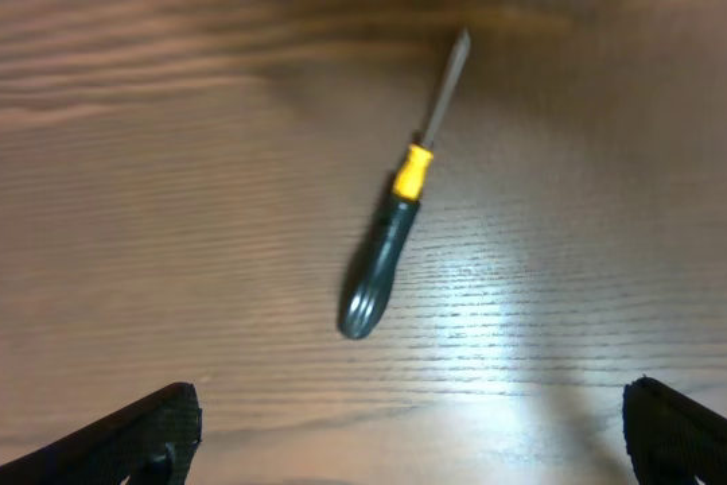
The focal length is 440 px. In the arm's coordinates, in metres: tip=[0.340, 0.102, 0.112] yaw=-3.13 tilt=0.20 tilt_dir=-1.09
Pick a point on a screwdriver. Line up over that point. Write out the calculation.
Screwdriver: at (365, 302)
Spot straight below the gripper: (437, 240)
Gap right in the image ≈ -0.033 m
Gap up in the image ≈ -0.030 m
Image right, in the arm's axes = (cos(yaw), sin(yaw)) = (cos(-3.13), sin(-3.13)) = (-1.000, -0.012)
Image up, in the arm's axes = (-sin(yaw), cos(yaw)) = (0.012, -1.000)
Move = gap right · image right + gap up · image up = -0.033 · (-1.000, -0.012) + (-0.030) · (0.012, -1.000) = (0.033, 0.030) m
Goal = tip + move = (0.340, 0.102) + (0.033, 0.030) = (0.373, 0.132) m
Length of the move = √(0.033² + 0.030²) = 0.045 m
Lined up already (within 0.02 m)? 0.045 ≥ 0.02, so no
